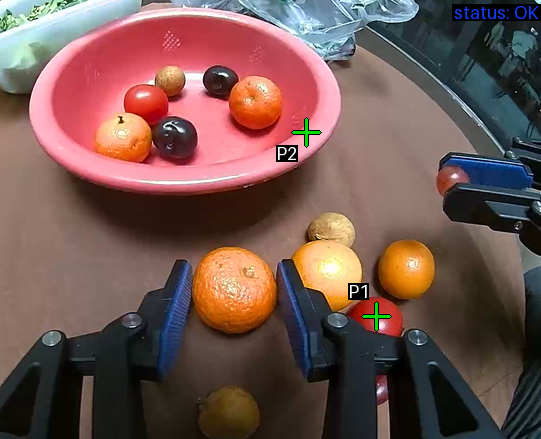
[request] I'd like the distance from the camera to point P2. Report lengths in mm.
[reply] 129
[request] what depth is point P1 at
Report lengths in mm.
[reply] 127
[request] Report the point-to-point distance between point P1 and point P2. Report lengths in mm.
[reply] 99
